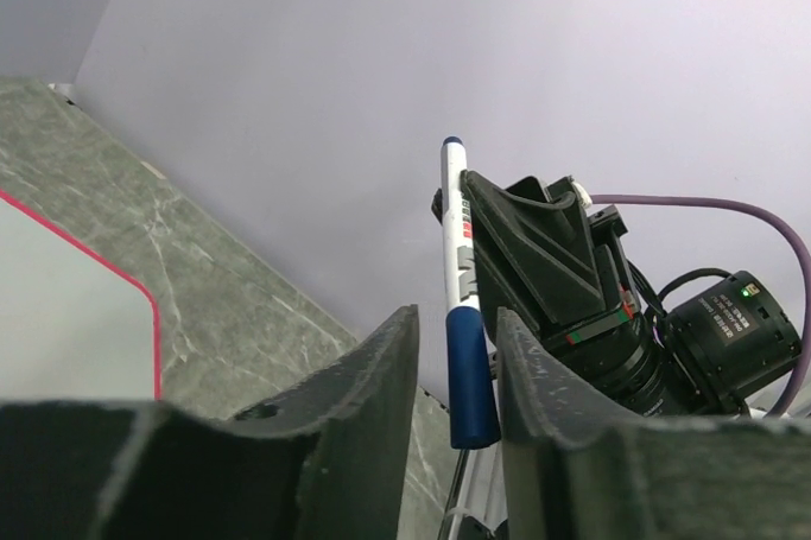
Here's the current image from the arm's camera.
Q: lateral offset of the marker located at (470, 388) from the end effector's fingertips. Reply in plain English. For the marker: 4 mm right.
